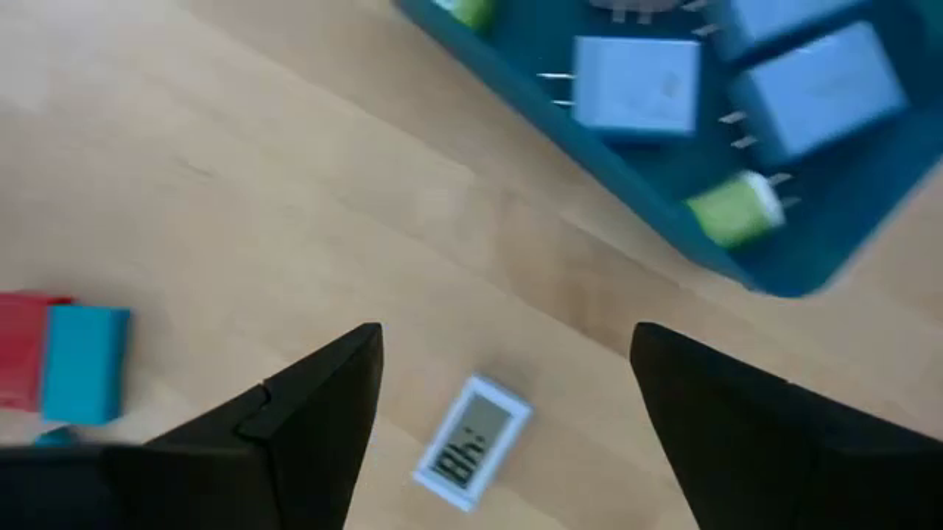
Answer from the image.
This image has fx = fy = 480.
Input: TCP to the teal tray near (852, 183), side/vertical/depth components?
Output: Right: 17.1cm, up: 1.1cm and forward: 12.8cm.
